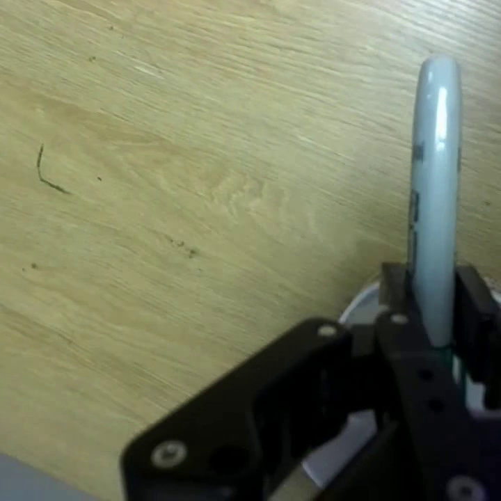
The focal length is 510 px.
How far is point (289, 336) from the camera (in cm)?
11.8
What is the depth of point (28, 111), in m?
0.37
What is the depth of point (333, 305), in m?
0.37
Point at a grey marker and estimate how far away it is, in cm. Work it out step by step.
Location: (438, 91)
Opposite edges: (409, 200), (457, 202)
Apparent span = sqrt((457 - 409)**2 + (202 - 200)**2) = 48 px
Actual span ~ 1.4 cm
Distance from the camera = focal length * actual span / apparent span = 510 * 1.4 / 48 = 14.9 cm
